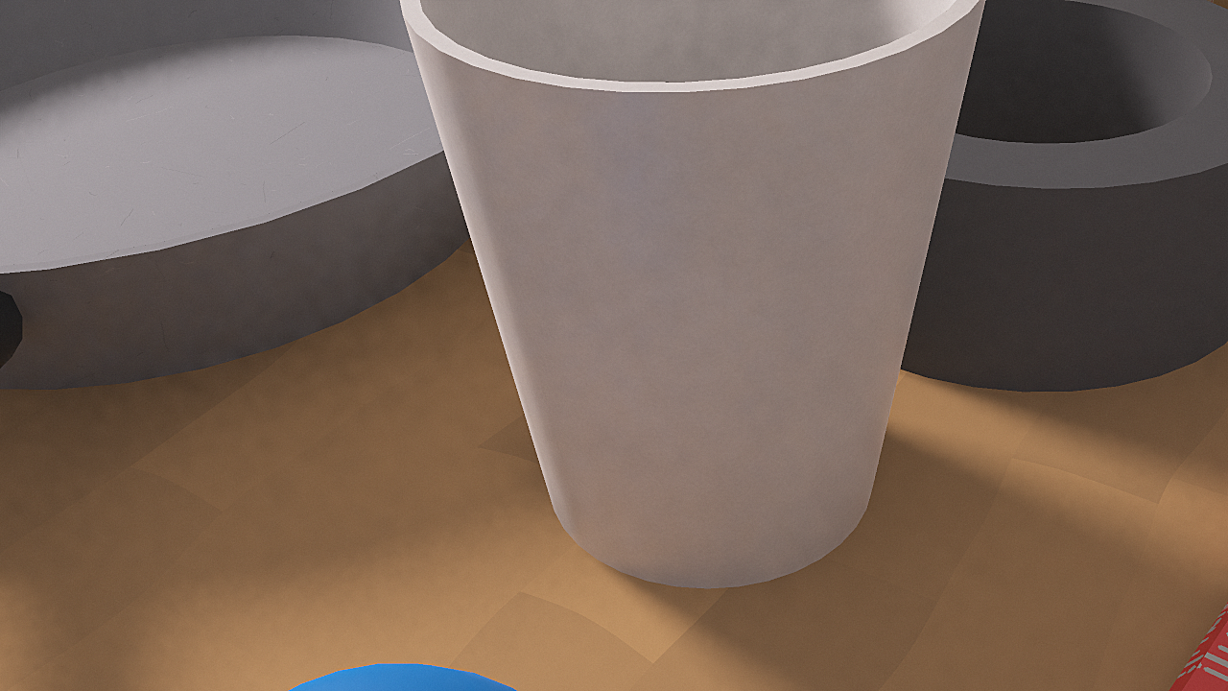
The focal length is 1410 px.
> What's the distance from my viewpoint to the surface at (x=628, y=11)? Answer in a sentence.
The range from the camera to the surface at (x=628, y=11) is 26 cm.
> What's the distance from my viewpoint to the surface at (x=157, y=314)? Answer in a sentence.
The range from the camera to the surface at (x=157, y=314) is 29 cm.
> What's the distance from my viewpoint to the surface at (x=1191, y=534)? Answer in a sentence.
The range from the camera to the surface at (x=1191, y=534) is 26 cm.
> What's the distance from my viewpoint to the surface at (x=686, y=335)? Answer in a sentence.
The range from the camera to the surface at (x=686, y=335) is 21 cm.
